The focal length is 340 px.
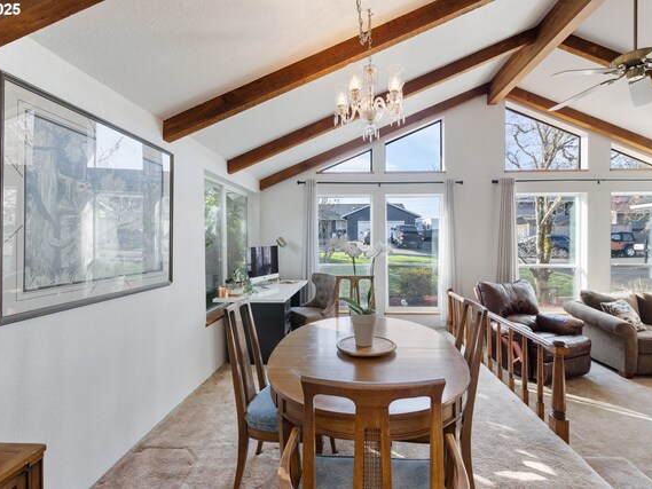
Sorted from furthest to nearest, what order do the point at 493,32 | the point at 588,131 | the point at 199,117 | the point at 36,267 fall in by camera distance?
the point at 588,131 → the point at 493,32 → the point at 199,117 → the point at 36,267

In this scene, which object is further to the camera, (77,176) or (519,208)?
(519,208)

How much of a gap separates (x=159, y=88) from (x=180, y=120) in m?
0.38

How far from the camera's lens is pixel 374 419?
90 centimetres

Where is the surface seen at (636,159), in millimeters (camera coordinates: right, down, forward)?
(4714, -1287, 5045)

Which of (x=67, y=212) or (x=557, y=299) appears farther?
(x=557, y=299)

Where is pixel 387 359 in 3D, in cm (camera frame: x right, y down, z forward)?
(32, 59, 173)

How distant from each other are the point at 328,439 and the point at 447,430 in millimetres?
1206

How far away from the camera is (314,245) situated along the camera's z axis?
5131 millimetres

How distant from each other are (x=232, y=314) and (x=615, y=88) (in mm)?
5175

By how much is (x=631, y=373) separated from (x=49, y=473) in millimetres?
4772

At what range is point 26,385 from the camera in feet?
5.01

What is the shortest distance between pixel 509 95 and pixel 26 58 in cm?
556

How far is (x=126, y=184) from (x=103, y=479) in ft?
5.60

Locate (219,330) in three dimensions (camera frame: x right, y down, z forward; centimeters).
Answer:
(-114, 92, 370)

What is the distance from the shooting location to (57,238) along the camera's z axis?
1.67 metres

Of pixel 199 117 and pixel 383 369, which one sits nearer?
pixel 383 369

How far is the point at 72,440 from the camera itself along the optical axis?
1.77 m

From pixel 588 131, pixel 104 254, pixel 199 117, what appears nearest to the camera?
pixel 104 254

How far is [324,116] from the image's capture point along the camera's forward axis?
3.81 metres

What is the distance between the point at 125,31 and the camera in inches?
67.3

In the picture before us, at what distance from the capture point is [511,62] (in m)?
4.31

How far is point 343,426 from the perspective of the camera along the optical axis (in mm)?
1198
